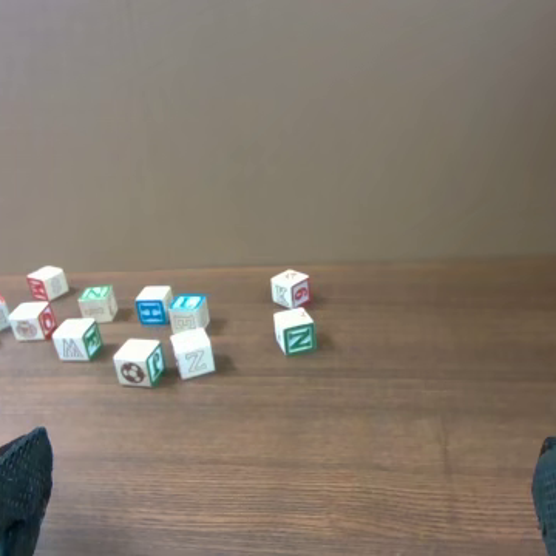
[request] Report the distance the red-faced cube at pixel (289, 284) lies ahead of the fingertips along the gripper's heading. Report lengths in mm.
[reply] Approx. 400mm.
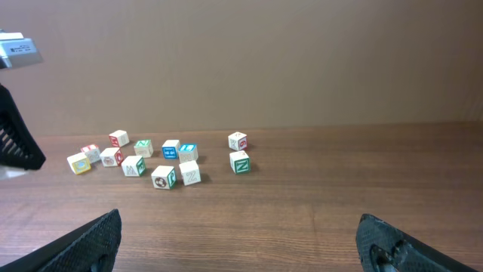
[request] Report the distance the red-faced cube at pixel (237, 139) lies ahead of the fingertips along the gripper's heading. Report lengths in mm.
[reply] Approx. 399mm.
